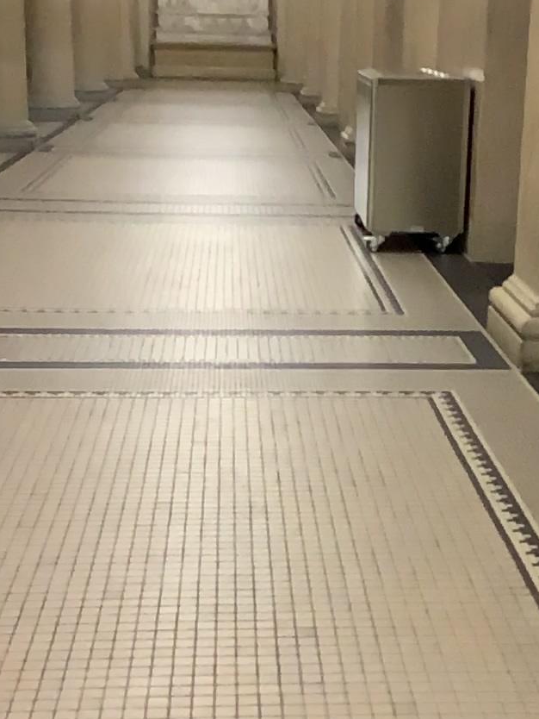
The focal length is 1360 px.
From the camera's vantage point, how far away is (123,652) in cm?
289

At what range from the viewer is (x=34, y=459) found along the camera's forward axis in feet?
13.5

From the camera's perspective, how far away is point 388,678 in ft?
9.11

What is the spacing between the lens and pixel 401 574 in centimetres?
328

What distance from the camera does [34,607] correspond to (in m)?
3.11

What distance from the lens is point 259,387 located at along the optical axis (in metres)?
4.92

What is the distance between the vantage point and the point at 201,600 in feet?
10.3

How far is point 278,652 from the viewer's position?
2.89 meters
